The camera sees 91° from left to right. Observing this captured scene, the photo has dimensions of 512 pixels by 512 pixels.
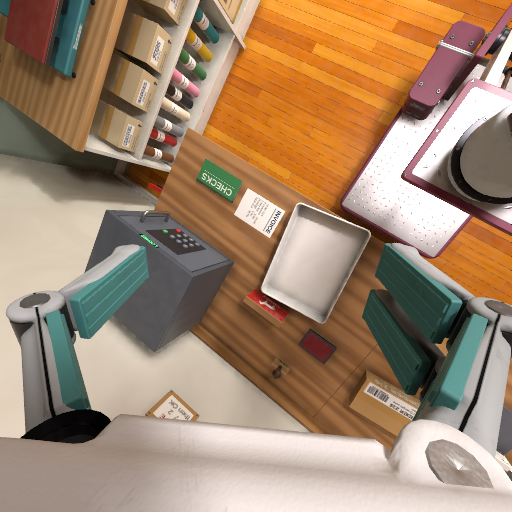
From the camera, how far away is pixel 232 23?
148.3cm

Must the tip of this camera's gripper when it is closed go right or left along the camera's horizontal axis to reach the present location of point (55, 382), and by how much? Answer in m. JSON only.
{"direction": "left", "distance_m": 0.047}

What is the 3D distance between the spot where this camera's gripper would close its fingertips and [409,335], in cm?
7.0

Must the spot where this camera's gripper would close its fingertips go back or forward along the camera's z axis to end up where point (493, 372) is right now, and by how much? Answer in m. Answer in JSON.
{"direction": "back", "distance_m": 0.074}

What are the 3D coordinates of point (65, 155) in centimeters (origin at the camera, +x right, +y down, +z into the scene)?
(-124.8, -65.9, 165.2)

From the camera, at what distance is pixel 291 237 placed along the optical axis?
0.798 meters

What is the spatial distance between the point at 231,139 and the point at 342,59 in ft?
2.596

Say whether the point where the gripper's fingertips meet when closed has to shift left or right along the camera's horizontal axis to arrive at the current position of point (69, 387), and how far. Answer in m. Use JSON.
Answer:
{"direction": "left", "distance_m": 0.044}

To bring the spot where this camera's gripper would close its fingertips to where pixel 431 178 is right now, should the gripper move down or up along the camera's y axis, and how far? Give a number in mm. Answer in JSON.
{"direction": "up", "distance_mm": 171}

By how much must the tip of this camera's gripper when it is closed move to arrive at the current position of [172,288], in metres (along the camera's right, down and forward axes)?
(-0.228, 0.079, 0.552)

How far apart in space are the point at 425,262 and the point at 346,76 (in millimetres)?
1745

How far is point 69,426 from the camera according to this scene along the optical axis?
0.046 meters

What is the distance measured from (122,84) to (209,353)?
1.374m

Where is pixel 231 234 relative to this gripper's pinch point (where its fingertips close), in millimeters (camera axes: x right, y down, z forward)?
(-87, -84, 745)

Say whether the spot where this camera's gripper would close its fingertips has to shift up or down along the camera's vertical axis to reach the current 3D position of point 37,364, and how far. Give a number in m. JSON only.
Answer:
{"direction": "down", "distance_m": 0.019}

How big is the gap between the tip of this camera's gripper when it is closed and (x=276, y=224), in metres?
0.695

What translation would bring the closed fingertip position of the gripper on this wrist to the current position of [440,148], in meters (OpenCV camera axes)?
(0.376, -0.229, 0.386)

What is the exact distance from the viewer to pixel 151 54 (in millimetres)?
1213

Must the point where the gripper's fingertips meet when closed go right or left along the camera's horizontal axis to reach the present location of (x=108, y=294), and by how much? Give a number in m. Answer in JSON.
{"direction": "left", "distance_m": 0.061}

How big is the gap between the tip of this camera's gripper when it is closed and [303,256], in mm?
679
